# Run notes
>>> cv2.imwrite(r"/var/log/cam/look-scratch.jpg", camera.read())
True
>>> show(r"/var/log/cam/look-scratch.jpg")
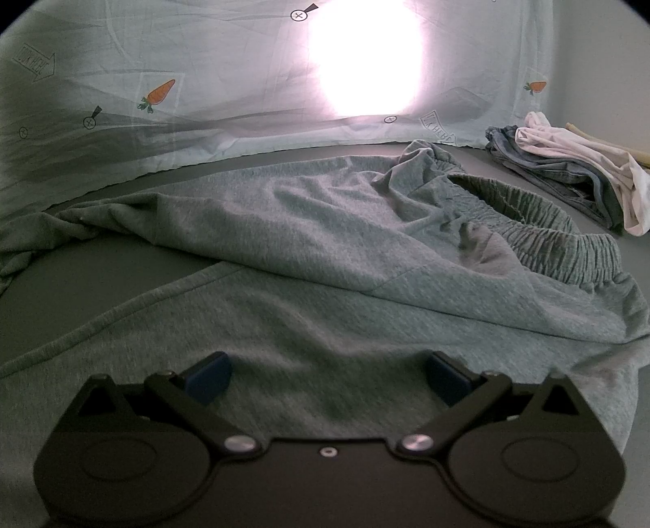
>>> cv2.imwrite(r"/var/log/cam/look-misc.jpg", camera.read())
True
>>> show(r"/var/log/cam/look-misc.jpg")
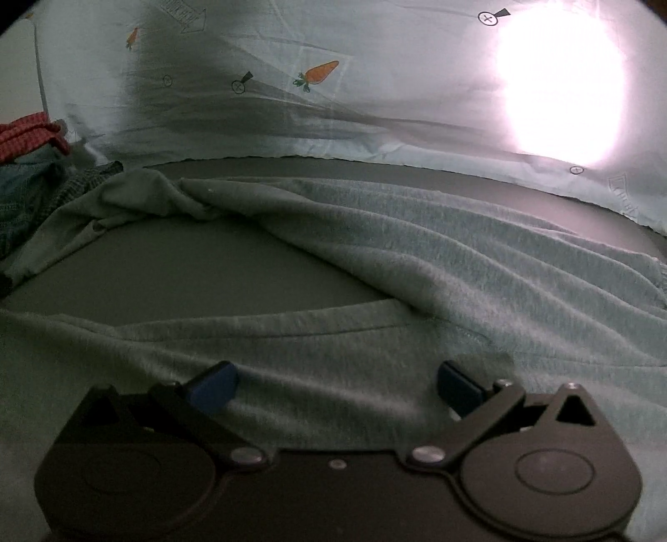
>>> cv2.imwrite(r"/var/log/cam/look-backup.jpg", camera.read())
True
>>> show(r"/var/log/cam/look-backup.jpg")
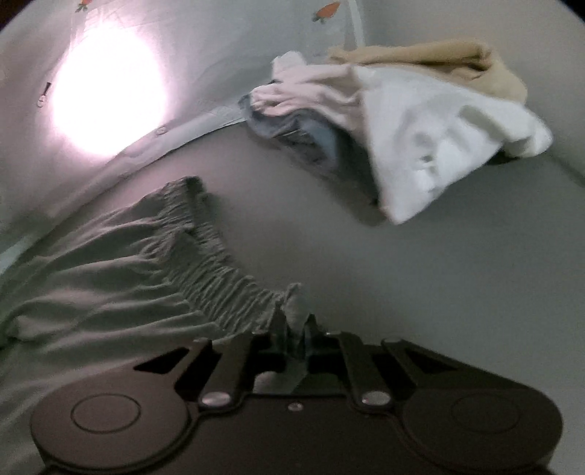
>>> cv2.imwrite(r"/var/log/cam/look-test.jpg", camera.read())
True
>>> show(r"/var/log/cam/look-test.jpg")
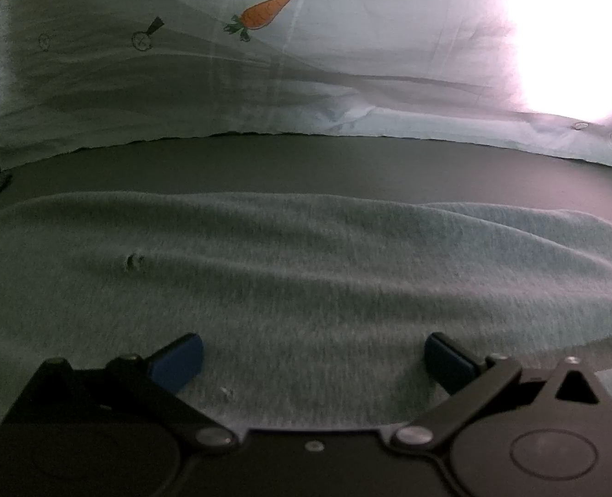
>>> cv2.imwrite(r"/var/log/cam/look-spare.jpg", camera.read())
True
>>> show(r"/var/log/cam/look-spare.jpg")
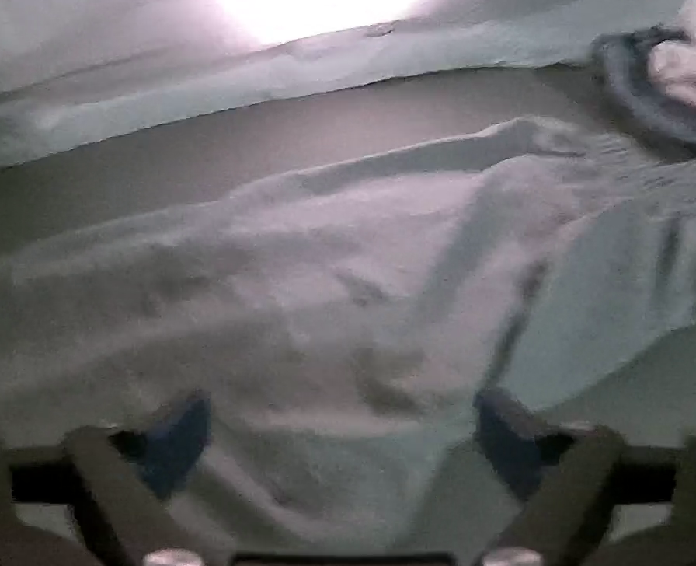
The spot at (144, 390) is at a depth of 248 mm.
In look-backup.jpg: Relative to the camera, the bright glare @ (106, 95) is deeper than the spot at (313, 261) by 128 mm.
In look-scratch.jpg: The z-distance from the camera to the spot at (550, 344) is 156 mm.
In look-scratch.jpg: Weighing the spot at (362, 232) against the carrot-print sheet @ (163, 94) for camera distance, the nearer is the spot at (362, 232).
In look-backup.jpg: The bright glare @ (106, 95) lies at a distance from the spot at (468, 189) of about 568 mm.
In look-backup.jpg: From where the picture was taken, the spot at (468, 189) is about 214 mm away.
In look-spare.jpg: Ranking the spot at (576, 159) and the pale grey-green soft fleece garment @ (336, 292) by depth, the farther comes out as the spot at (576, 159).
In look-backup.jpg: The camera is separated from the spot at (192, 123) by 469 mm.
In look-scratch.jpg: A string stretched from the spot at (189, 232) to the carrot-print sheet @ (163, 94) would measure 347 mm.
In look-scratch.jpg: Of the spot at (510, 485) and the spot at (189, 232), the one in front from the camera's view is the spot at (510, 485).
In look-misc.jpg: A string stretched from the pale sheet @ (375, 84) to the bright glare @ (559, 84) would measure 283 mm.
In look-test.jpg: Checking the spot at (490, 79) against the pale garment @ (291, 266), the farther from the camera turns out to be the spot at (490, 79).
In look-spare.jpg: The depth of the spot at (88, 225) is 370 mm.
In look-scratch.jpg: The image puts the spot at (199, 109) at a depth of 415 mm.
